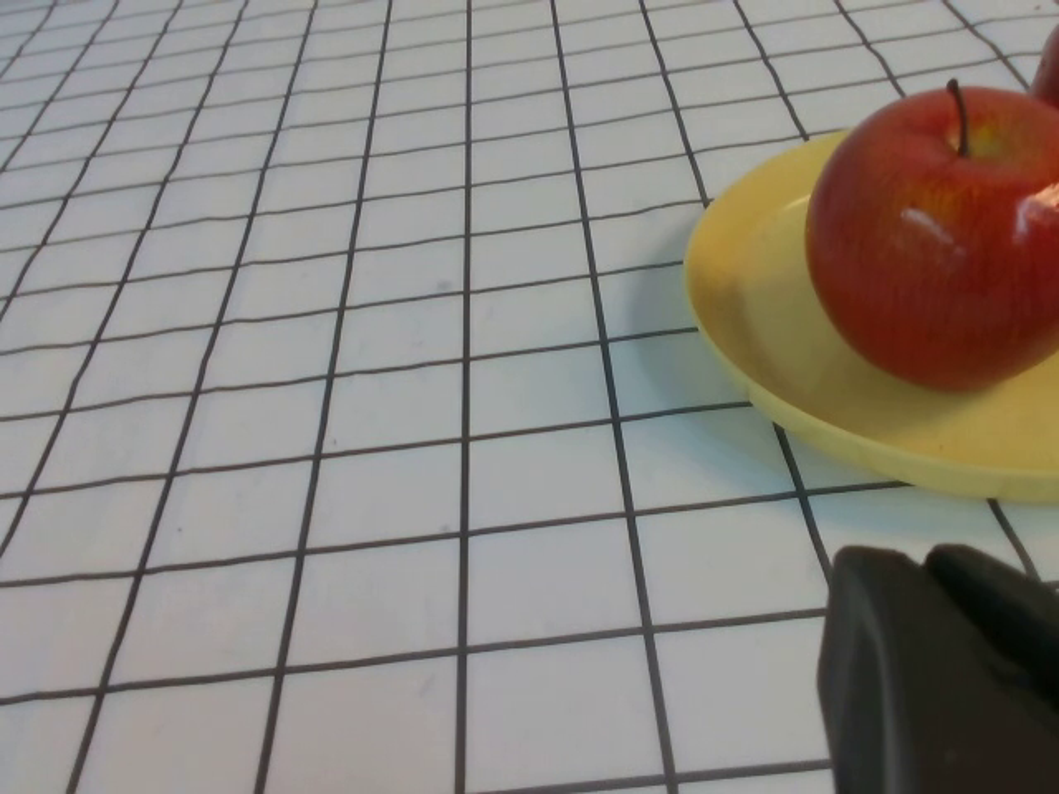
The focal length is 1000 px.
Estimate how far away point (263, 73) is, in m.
0.56
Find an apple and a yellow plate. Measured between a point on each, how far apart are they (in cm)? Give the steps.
Apple: pixel (943, 234), depth ≈ 25.3 cm
Yellow plate: pixel (780, 331), depth ≈ 33.5 cm
Difference across the image ≈ 2.7 cm
Depth difference = 33.5 - 25.3 = 8.2 cm
Straight-line distance = √(difference across the image² + depth difference²) = √(2.7² + 8.2²) = 8.6 cm
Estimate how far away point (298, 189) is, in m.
0.46
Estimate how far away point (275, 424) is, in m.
0.34
